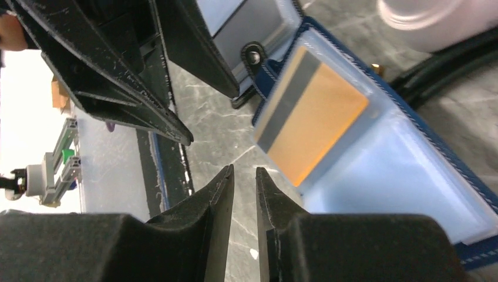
would 2 in of forward travel leave the gripper short of the gold credit card
Format: JSON

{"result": false}

can u tell if the gold credit card is left or right of gripper
Format: JSON

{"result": "right"}

how far r the fingers from the card holder seen at x=374, y=167
Report lengths in inches. Format: JSON

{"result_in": 2.9}

